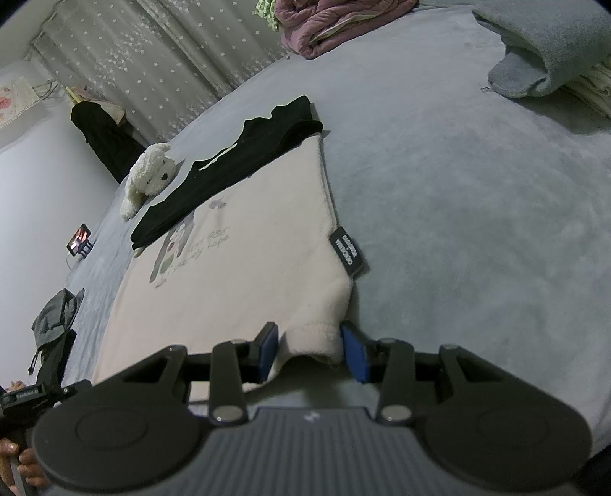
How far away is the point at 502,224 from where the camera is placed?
5.30 inches

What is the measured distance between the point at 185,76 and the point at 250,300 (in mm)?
2645

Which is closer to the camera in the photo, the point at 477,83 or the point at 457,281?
the point at 457,281

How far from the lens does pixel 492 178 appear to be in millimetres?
155

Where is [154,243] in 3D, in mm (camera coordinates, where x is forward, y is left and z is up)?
(430, 268, 31)

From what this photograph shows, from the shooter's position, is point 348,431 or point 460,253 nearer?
point 348,431

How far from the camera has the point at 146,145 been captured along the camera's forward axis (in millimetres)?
2334

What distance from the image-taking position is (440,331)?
12.5 centimetres

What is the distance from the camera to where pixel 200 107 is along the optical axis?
7.150 ft

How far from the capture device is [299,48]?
29.52 inches

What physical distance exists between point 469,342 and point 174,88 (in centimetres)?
279.7

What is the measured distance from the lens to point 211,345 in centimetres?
18.6

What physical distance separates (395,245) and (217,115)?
1.075m

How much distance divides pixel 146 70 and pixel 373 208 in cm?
278.0

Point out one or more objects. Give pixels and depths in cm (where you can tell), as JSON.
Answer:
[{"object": "black label", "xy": [348, 251], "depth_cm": 18.0}, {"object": "folded grey blanket", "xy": [542, 57]}, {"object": "cream shirt", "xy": [244, 275], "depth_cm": 23.0}, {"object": "black garment", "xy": [229, 167], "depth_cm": 40.2}, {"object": "phone", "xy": [79, 244], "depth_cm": 104.0}]

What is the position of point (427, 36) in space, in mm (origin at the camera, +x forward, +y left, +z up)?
(394, -230, 448)

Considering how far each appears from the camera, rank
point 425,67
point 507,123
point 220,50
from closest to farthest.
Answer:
point 507,123
point 425,67
point 220,50

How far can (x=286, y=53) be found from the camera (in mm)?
1975
